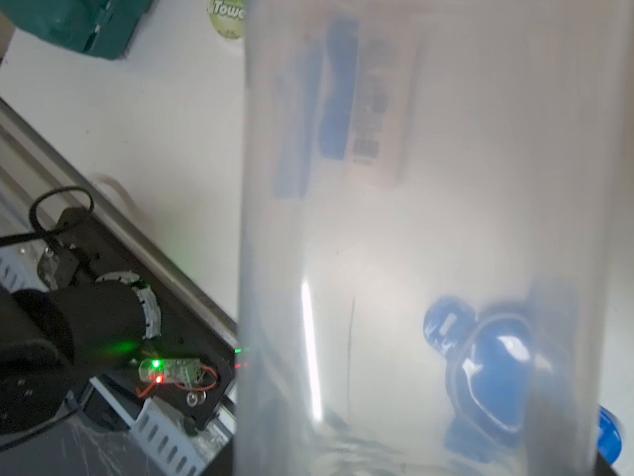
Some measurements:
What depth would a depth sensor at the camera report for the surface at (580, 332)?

roughly 18.6 cm

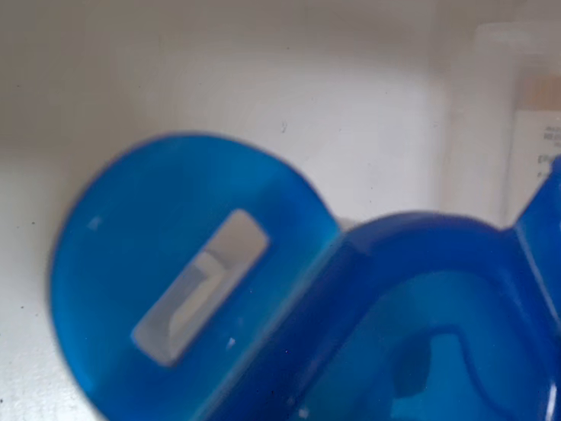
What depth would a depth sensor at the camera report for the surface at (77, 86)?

roughly 18.0 cm

